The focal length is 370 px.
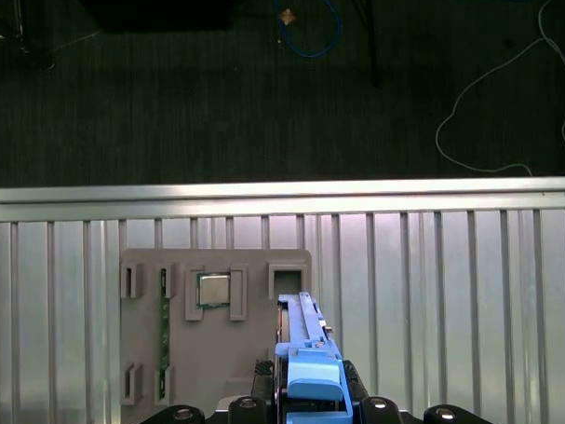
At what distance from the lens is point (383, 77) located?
1.267 meters

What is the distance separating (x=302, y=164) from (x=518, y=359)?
35.93 inches

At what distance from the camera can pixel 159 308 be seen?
39.8 centimetres

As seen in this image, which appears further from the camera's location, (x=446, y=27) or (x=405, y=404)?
(x=446, y=27)

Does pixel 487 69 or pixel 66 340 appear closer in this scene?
pixel 66 340

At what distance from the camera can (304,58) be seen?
4.129ft

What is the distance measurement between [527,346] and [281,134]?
3.177 ft

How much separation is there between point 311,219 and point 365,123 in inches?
36.52

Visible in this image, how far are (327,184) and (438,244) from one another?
0.147 m

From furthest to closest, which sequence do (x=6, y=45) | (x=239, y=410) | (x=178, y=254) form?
1. (x=6, y=45)
2. (x=178, y=254)
3. (x=239, y=410)

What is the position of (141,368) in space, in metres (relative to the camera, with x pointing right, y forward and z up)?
(-0.152, 0.393, -0.168)

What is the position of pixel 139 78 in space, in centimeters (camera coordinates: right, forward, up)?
(-48.1, 123.9, 44.7)

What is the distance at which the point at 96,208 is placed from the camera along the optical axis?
0.410m

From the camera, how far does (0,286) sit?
40.3cm

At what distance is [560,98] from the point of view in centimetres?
129.2

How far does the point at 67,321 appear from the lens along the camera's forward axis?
40.4 centimetres

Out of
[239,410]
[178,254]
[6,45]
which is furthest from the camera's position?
[6,45]

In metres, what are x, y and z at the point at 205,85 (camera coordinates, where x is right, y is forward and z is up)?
(-0.260, 1.245, 0.426)

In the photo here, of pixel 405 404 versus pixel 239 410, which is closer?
pixel 239 410

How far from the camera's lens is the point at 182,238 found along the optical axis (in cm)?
41.1

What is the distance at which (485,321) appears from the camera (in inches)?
16.53

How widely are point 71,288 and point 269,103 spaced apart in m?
0.974

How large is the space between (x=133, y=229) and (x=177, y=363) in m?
0.155
